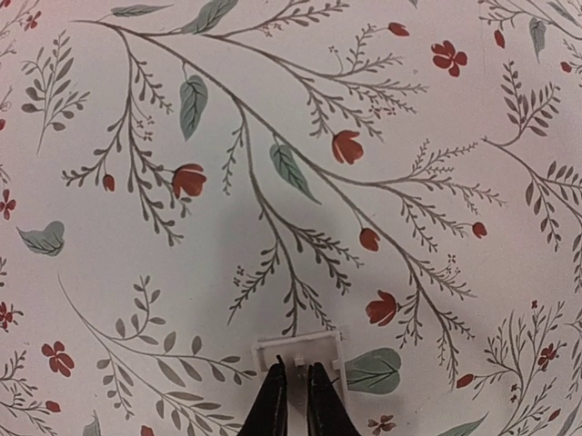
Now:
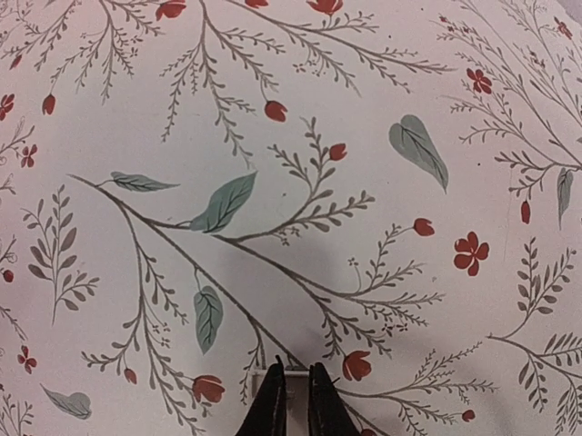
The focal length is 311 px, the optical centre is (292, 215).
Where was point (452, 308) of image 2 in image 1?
[438, 101]
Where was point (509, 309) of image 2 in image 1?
[499, 118]
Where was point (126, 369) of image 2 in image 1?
[105, 175]
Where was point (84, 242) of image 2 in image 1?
[79, 67]
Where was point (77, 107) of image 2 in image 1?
out of view
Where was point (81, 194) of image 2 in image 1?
[81, 31]
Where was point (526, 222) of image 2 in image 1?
[501, 47]
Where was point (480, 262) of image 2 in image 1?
[459, 66]
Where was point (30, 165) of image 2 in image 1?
[33, 26]
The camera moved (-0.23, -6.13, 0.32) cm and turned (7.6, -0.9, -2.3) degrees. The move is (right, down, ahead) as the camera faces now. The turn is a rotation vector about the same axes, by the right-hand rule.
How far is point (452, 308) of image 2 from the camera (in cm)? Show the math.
Match in image 1: (438, 101)
Lens distortion: too large to triangulate
Depth ≈ 10.2 cm
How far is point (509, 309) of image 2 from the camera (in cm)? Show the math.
Match in image 1: (499, 118)
Lens distortion: too large to triangulate
Depth ≈ 10.3 cm
